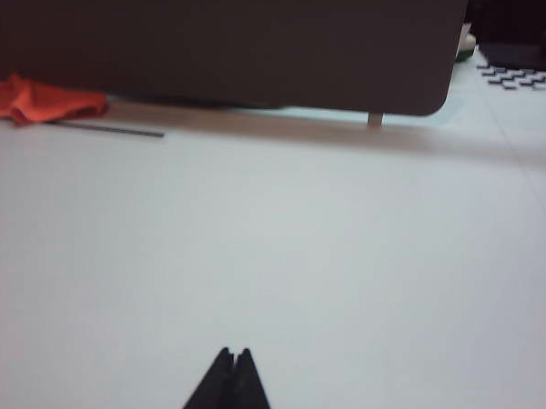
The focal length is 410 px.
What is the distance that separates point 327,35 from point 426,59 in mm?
151

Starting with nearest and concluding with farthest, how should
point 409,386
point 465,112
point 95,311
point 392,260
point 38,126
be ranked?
point 409,386 → point 95,311 → point 392,260 → point 38,126 → point 465,112

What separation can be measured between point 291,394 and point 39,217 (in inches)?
13.47

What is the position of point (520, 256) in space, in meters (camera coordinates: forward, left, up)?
(0.400, -0.239, -0.051)

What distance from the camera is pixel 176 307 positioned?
1.130 ft

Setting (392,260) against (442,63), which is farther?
(442,63)

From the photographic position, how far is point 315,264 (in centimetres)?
39.1

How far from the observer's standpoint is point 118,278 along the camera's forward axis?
37.5cm

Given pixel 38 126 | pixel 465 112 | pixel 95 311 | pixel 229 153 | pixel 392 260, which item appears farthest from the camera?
pixel 465 112

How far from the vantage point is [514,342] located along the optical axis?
314mm

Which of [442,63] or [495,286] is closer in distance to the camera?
[495,286]

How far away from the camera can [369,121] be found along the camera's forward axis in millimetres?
700

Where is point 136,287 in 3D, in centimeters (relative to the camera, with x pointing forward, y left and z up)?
(36.5, 11.9, -7.3)

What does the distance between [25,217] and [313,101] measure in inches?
17.75

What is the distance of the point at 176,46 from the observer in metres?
0.69

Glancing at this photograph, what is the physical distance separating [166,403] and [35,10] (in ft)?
2.39

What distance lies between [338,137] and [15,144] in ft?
1.61

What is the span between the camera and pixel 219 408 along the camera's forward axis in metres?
0.08

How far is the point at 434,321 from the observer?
33.1 cm

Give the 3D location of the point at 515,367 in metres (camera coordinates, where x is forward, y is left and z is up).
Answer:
(0.295, -0.173, -0.117)

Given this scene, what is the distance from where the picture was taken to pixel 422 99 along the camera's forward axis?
64.8 centimetres

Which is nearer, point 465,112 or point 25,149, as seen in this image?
point 25,149

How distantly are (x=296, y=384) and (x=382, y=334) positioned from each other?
81mm
